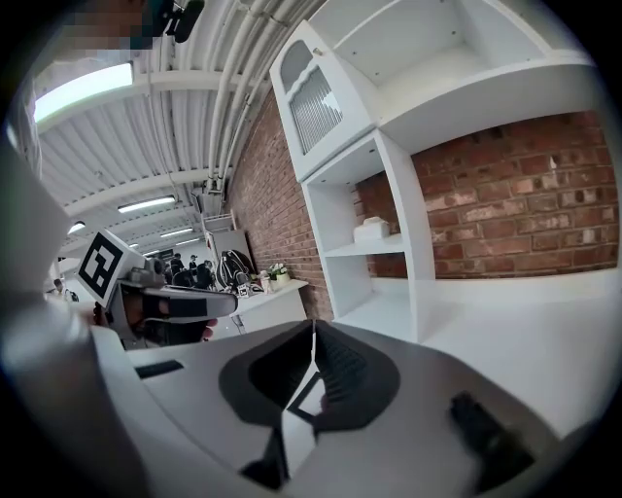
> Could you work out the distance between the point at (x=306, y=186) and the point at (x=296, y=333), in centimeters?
45.7
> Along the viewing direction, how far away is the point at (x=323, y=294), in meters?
1.077
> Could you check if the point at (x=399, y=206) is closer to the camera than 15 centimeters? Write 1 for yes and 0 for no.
0
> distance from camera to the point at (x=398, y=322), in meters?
0.374
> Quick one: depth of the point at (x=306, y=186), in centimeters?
46.6
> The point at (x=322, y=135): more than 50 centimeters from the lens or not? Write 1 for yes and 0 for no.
0
